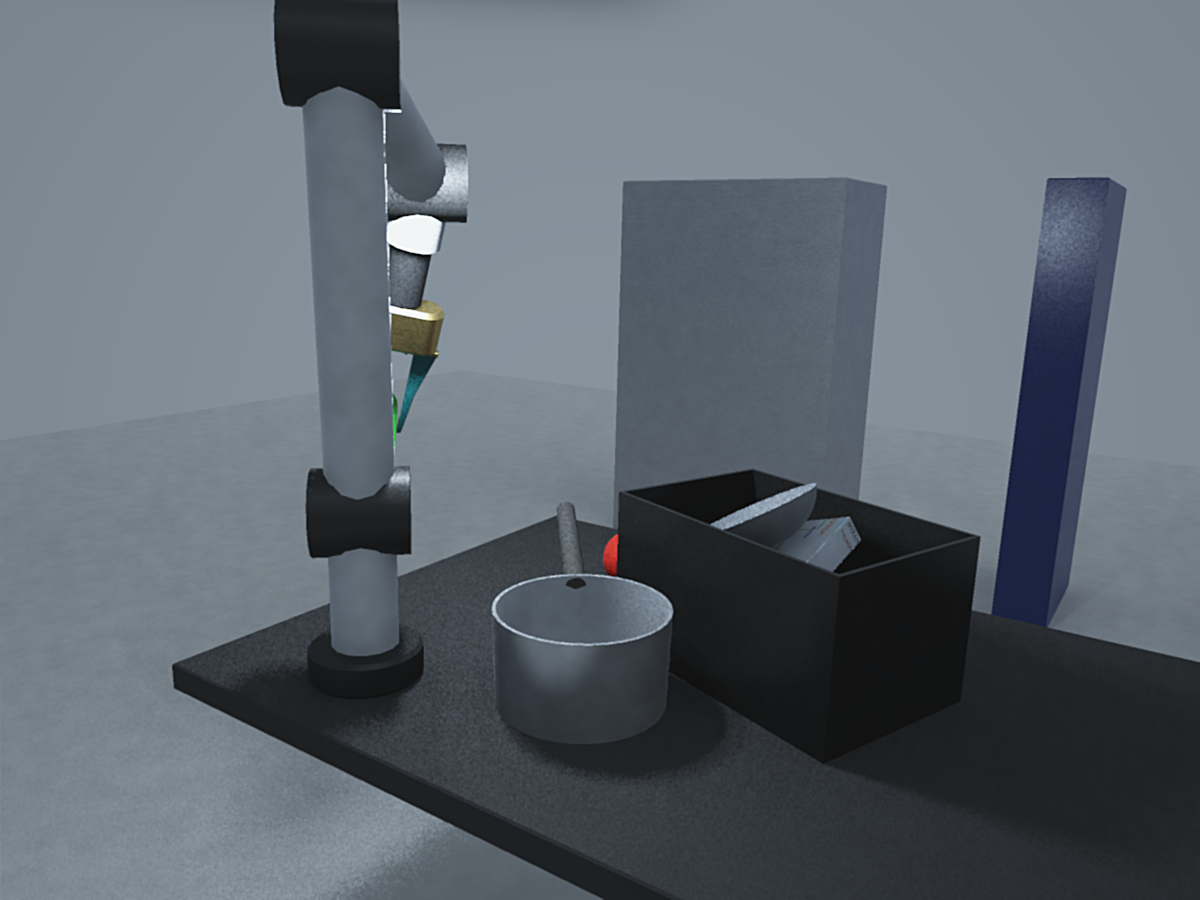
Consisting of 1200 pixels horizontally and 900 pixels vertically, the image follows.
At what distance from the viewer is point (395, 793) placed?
0.77m

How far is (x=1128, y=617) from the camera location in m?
2.70

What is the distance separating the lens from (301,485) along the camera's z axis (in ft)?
12.72

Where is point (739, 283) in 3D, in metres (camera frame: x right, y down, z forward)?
(0.449, -0.536, 2.967)

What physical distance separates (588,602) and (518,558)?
33.3 cm

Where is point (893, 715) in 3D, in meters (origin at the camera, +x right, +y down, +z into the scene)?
(0.267, 0.241, 0.838)

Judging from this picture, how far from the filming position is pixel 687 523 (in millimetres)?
900

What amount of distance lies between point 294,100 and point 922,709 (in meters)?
0.77

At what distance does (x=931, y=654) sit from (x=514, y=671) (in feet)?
1.26

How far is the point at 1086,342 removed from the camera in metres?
2.39

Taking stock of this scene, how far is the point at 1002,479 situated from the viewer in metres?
4.27

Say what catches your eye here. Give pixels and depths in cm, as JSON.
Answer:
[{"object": "pot", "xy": [580, 675], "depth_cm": 79.4}]

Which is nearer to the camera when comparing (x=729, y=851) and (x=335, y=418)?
(x=729, y=851)

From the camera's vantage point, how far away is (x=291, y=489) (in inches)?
150.12

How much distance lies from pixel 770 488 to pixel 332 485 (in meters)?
0.50

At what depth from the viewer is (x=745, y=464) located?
3068 mm

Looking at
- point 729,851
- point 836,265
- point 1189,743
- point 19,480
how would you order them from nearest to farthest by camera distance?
point 729,851 < point 1189,743 < point 836,265 < point 19,480

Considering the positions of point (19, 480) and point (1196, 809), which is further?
point (19, 480)
